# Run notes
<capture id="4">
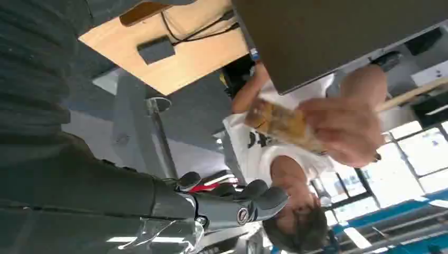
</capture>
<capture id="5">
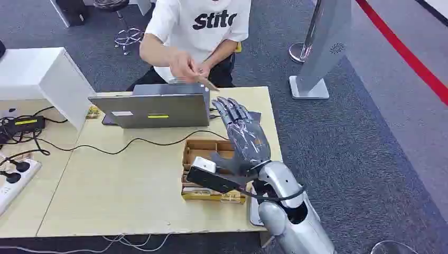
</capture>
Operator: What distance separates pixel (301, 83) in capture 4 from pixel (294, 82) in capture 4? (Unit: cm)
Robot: approx 0.9 centimeters
